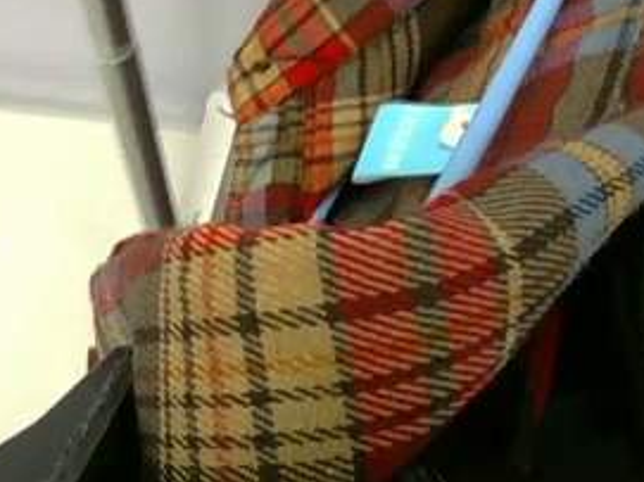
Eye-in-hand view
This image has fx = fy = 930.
[request] What's the camera depth reading for the small blue label located at x=407, y=138? (in cm)
[reply] 15.8
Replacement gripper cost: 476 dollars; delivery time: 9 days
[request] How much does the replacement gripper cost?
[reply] 476 dollars
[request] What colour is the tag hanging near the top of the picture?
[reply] Light blue
[request] At what distance from the camera does the surface at x=65, y=480 appear? (in cm)
[reply] 8.8
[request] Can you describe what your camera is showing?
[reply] A close-up of plaid fabric in red, tan, brown and blue, with a light blue tag near the top and a grey pole against a pale background on the left.
[request] the surface at x=46, y=5 further from lens than the surface at x=279, y=41
Return a boolean.
[reply] true
[request] So which is further, the surface at x=58, y=127 or the surface at x=267, y=162?
[reply] surface at x=58, y=127
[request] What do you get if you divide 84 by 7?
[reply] 12
